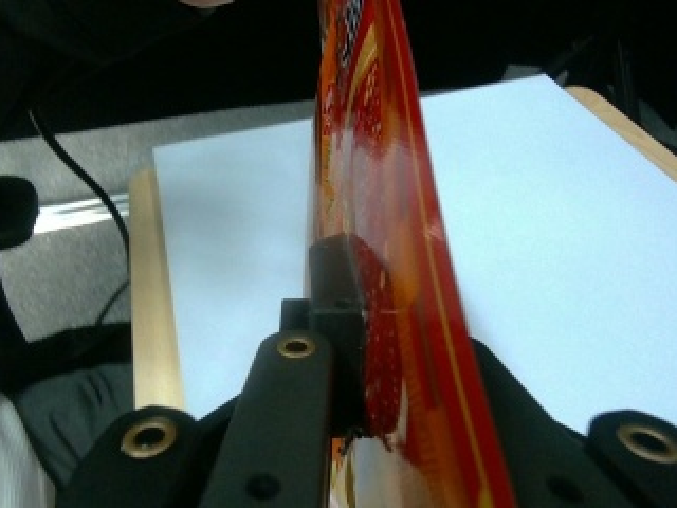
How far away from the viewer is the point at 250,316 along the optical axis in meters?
0.372

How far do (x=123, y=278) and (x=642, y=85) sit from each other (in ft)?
5.138

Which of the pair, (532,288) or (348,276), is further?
(532,288)

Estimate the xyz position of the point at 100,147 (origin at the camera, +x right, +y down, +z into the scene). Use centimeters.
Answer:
(-81.9, -36.8, 151.5)

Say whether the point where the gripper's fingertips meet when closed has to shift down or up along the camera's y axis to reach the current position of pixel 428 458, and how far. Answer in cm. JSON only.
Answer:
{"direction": "down", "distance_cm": 2.0}

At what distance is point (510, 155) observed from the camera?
1.668 feet

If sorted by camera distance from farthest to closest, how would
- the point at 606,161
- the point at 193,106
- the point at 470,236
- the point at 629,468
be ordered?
the point at 193,106 → the point at 606,161 → the point at 470,236 → the point at 629,468

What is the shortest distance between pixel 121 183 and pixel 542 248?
133.6 centimetres

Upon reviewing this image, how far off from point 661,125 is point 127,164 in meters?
1.661

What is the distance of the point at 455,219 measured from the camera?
44.7 centimetres

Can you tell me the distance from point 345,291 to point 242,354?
278 millimetres

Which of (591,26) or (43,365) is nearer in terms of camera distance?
(43,365)

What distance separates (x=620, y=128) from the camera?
57.1 centimetres

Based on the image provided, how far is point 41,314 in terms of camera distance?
3.613 ft

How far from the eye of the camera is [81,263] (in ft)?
3.939

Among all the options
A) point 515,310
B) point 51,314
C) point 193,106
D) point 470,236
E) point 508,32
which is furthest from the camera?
point 508,32

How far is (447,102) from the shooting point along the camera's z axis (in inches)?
22.37

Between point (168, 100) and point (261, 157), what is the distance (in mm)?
939

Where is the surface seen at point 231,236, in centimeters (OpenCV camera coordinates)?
(-10.1, -1.7, 42.7)

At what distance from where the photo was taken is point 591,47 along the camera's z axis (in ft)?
4.653

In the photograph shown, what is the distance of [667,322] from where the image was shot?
1.246 ft

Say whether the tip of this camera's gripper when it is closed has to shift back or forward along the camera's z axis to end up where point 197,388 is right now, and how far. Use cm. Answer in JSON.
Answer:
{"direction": "forward", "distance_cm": 21.9}

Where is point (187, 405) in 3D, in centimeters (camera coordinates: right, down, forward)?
(-10.9, 10.9, 32.4)

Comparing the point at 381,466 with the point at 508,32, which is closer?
the point at 381,466

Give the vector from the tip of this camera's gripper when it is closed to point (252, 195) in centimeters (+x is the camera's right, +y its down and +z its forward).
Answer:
(-8.7, -6.5, 34.9)

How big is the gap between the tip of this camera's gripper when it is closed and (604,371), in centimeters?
31.8
